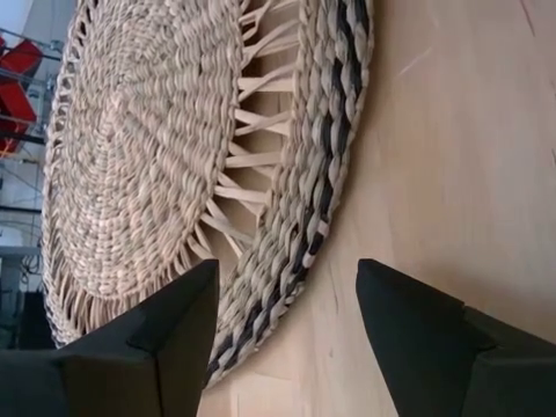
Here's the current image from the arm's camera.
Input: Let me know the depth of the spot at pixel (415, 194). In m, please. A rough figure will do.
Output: 0.10 meters from the camera.
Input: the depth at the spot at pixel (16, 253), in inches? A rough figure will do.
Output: Approximately 86 inches.
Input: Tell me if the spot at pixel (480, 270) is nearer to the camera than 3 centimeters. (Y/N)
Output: N
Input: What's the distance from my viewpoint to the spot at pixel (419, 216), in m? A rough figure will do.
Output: About 0.10 meters from the camera.
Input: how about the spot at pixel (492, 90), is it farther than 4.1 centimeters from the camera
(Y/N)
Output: Y
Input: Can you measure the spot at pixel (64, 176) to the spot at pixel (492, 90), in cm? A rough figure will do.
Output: Best guess: 29 centimeters.
